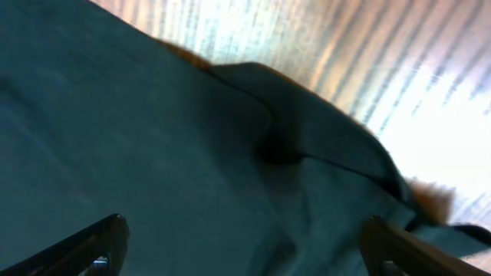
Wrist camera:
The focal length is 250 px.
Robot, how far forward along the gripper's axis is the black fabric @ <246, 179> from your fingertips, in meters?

I'd say 0.066 m.

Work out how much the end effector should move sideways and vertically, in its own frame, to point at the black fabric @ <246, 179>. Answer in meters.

Shift 0.002 m right and 0.022 m down.

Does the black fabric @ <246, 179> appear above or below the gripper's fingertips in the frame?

The black fabric @ <246, 179> appears above the gripper's fingertips in the frame.

